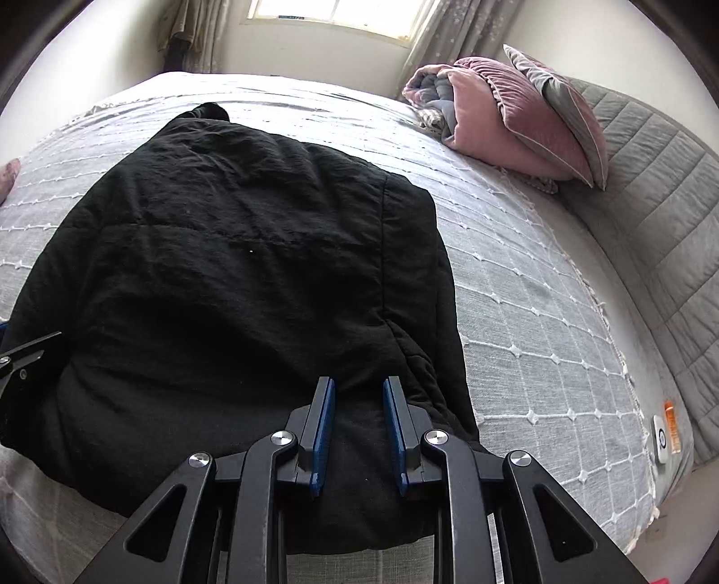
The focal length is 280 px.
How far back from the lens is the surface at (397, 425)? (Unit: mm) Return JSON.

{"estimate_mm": 87}

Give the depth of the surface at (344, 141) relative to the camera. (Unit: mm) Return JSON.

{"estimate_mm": 462}

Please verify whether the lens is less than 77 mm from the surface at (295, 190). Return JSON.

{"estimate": false}

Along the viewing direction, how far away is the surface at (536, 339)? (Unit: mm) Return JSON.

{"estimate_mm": 272}

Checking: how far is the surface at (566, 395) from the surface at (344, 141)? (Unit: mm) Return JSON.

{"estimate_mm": 543}

